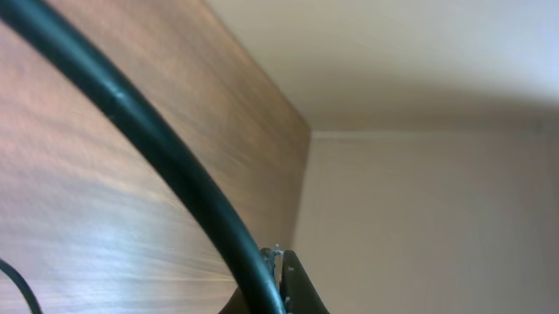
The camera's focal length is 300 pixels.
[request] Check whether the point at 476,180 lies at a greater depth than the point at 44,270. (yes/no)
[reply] yes
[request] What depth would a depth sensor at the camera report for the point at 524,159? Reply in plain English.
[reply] Maybe 28.8 inches.
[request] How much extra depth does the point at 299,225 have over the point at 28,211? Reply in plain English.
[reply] By about 23.9 inches.
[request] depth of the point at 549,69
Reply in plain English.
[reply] I'd estimate 22.8 inches.
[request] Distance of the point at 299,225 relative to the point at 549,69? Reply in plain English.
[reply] About 28.1 inches, straight-line.
